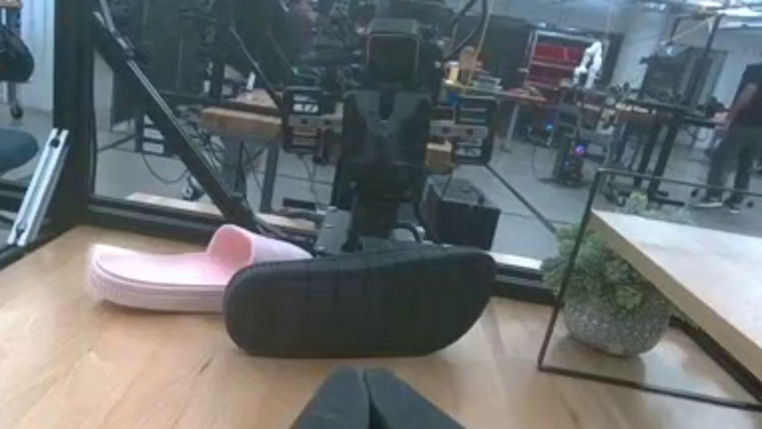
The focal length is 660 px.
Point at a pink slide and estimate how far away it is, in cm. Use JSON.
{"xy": [173, 281], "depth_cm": 56.8}
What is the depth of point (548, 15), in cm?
366.9
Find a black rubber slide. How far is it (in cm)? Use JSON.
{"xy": [392, 301], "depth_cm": 52.8}
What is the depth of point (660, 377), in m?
0.60
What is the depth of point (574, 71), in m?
3.70
